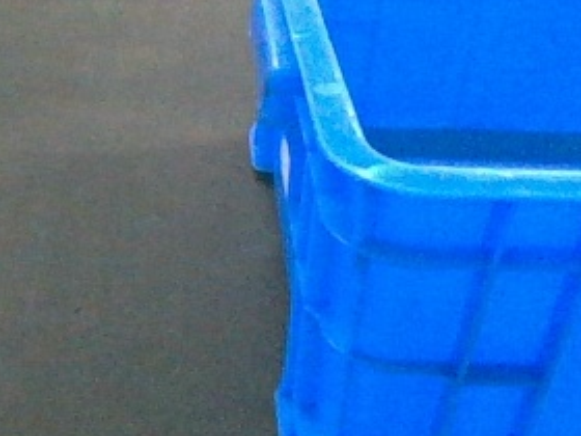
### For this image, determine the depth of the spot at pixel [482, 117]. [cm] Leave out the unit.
59.9

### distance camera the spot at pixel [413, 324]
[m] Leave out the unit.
0.281

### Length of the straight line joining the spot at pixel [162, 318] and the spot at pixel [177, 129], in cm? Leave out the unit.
21.1

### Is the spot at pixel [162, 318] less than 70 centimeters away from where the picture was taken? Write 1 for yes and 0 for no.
1

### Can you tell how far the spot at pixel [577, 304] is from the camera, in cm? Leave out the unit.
27.7

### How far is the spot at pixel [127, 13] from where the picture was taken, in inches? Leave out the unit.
31.5

